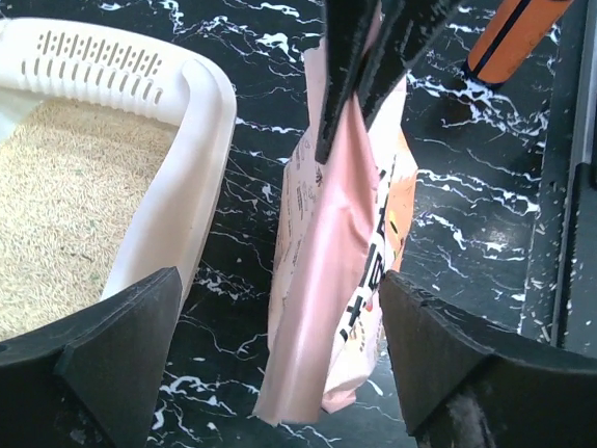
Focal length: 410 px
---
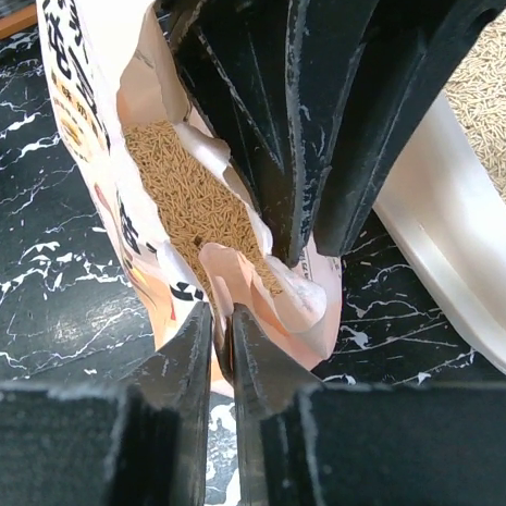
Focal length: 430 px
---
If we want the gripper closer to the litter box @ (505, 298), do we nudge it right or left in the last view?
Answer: right
